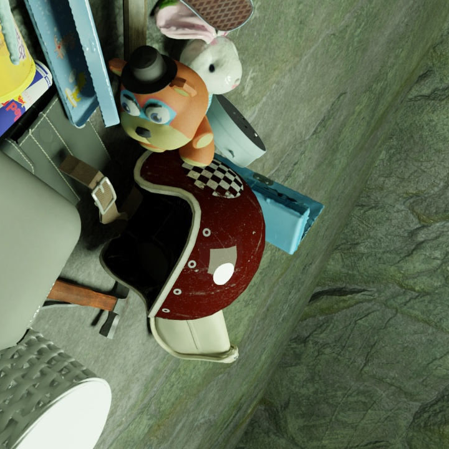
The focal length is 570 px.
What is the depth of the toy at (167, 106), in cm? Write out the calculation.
Opposite edges: (154, 47), (154, 152)
True span ≈ 11.4 cm
Span in the image = 152 - 47 = 105 px
Distance = focal length · true span / span in the image = 570 · 11.4 / 105 = 61.9 cm
